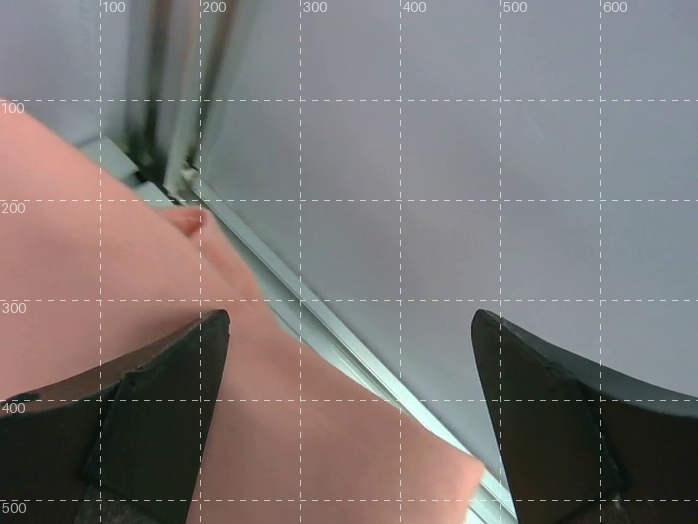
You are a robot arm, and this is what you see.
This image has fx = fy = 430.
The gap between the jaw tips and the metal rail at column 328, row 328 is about 9 cm.
